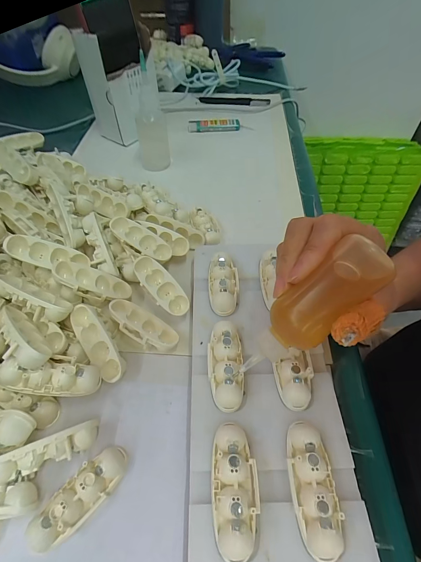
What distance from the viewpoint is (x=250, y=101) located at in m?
0.521

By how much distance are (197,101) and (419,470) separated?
591 millimetres

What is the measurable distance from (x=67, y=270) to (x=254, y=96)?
48.8cm

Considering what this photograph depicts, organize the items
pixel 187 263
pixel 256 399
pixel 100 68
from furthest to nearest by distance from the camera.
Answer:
pixel 100 68, pixel 187 263, pixel 256 399

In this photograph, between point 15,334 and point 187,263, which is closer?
point 15,334

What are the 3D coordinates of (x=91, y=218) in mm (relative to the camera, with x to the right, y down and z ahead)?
(-108, -57, 268)

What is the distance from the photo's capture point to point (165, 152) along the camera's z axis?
0.408 metres

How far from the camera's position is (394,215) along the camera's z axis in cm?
102.2

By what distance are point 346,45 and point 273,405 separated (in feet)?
2.289

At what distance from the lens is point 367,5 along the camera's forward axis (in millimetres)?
486

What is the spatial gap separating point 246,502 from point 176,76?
631mm

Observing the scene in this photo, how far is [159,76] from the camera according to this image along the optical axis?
55.9 cm

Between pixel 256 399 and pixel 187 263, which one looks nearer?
pixel 256 399

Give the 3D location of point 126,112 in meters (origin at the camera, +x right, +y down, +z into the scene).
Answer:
(-0.120, -0.239, 0.416)

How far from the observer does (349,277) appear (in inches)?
6.23

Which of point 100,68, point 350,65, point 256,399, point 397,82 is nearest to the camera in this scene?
point 256,399

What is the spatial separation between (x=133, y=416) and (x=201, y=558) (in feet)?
0.300

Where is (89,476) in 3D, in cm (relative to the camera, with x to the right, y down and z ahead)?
(-7.4, 11.9, 17.9)

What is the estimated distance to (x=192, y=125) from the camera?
1.533 feet

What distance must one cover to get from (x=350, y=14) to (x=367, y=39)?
0.140m

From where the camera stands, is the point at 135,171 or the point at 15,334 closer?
the point at 15,334

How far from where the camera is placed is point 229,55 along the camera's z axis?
666 mm

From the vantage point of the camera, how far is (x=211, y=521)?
6.40 inches
